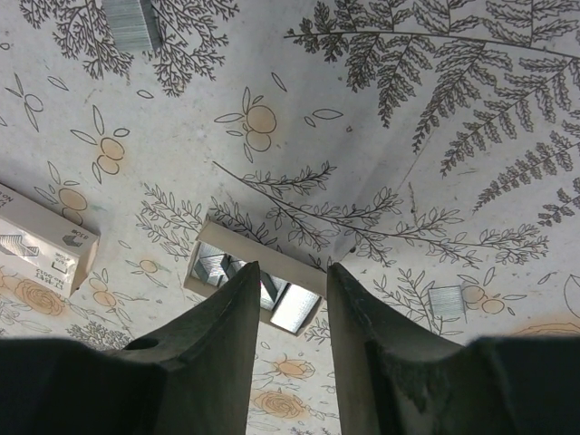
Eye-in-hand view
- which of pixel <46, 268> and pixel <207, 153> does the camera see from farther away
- Pixel <46, 268>.
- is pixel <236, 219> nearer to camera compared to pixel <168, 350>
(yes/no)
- No.
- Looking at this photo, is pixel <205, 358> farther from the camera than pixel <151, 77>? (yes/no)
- No.
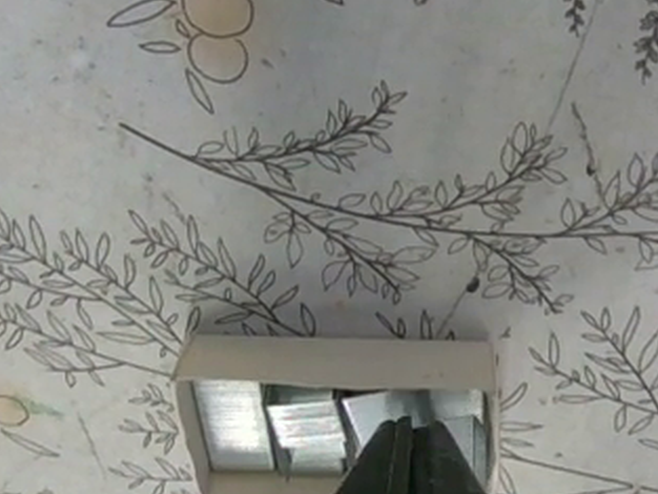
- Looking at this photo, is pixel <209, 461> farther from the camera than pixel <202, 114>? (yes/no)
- Yes.
